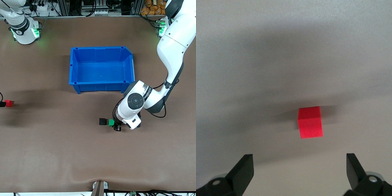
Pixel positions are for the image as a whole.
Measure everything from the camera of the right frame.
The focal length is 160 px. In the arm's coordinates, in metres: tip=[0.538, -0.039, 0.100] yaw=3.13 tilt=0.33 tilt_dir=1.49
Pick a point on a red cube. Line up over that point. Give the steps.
Red cube: pixel (310, 123)
Where the gripper would land: (303, 113)
Error right in the image: about 0.011 m
Error up in the image: about -0.010 m
Image right, in the arm's axes = (cos(yaw), sin(yaw)) = (cos(3.13), sin(3.13)) = (-1.000, 0.012)
Image up, in the arm's axes = (-sin(yaw), cos(yaw)) = (-0.012, -1.000)
Move = error right * image right + error up * image up = 0.011 * (-1.000, 0.012) + (-0.010) * (-0.012, -1.000) = (-0.011, 0.010) m
New position = tip + move = (0.538, -0.039) + (-0.011, 0.010) = (0.527, -0.029) m
Distance to move = sqrt((-0.011)^2 + 0.010^2) = 0.015 m
Lined up before the move (within 0.02 m)? 0.015 < 0.02, so yes
